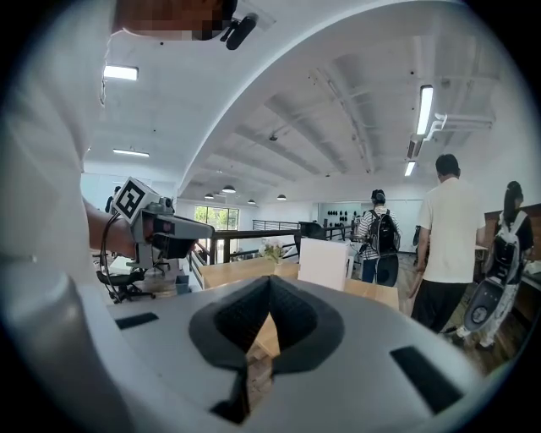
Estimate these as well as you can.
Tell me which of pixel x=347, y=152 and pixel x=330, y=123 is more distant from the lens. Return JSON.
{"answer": "pixel x=347, y=152"}
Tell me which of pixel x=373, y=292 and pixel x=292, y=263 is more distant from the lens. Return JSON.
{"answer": "pixel x=292, y=263"}
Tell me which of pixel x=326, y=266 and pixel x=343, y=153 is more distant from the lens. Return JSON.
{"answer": "pixel x=343, y=153"}
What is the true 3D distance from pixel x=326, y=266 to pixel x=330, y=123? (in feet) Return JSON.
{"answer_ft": 12.0}
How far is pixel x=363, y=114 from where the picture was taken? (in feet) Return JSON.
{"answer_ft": 6.5}
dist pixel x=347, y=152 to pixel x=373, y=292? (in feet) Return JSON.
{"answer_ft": 15.9}
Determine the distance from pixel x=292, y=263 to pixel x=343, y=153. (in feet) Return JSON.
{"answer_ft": 15.4}
